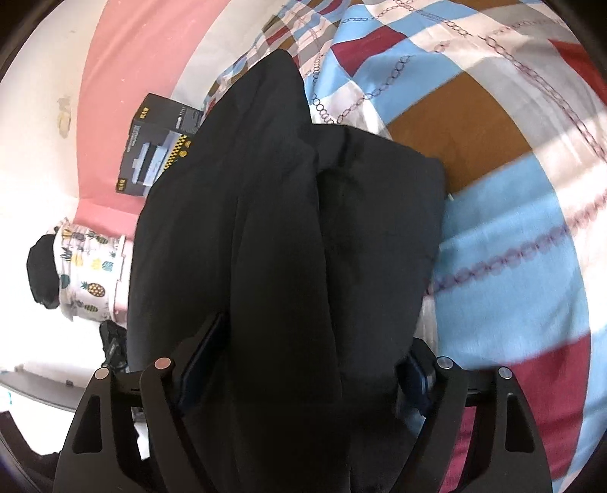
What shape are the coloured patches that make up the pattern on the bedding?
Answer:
They are four-sided, like squares or diamonds.
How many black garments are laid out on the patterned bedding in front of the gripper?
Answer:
One
Check whether the distance from the camera to the dark printed box @ [159, 148] exceeds 0.32m.
Answer:
Yes.
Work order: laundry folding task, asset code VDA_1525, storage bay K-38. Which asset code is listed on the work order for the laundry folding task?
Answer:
The asset code listed is VDA_1525.
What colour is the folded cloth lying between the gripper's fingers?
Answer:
Black
